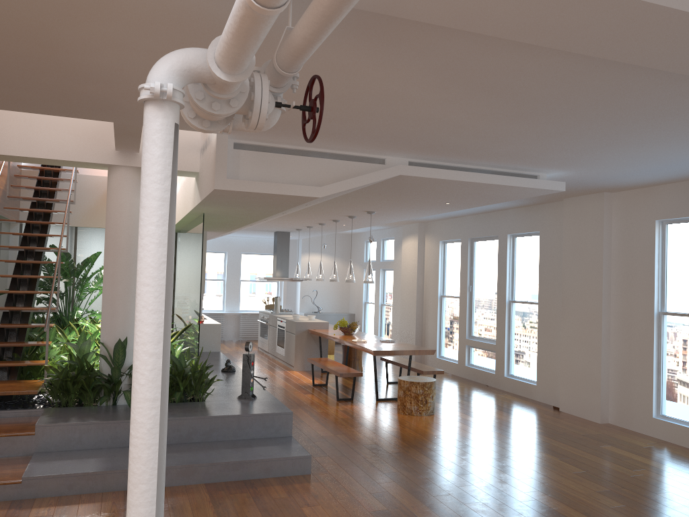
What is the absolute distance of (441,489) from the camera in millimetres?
4590

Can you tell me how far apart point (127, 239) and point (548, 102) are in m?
3.86

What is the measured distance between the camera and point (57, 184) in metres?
8.31

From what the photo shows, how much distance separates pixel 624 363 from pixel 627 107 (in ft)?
13.2

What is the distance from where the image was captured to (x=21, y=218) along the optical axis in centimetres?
904

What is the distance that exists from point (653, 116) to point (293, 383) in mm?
6419

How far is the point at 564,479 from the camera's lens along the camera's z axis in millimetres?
4905

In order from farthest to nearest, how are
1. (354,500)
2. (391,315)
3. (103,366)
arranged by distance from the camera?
(391,315) > (103,366) > (354,500)

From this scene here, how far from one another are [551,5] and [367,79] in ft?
4.22

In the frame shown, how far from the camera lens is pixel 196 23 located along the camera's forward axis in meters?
2.65

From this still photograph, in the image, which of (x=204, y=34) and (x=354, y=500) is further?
(x=354, y=500)

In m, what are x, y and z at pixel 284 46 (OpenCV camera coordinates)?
(-0.22, -0.76, 2.14)

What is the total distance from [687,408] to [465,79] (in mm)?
4748

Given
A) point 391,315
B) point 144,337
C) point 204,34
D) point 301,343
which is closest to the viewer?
point 144,337

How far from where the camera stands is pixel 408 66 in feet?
10.2

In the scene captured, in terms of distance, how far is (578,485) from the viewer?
15.6ft

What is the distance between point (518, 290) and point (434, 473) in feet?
14.8

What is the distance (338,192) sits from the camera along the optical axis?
5191 mm

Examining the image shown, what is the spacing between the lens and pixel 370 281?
8.14 meters

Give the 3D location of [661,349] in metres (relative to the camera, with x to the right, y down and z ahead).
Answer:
(3.41, 0.98, 6.41)

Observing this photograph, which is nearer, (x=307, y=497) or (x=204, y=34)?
(x=204, y=34)

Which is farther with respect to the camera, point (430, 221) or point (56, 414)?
point (430, 221)

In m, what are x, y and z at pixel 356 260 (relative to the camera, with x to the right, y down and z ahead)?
(0.29, 0.04, 14.79)
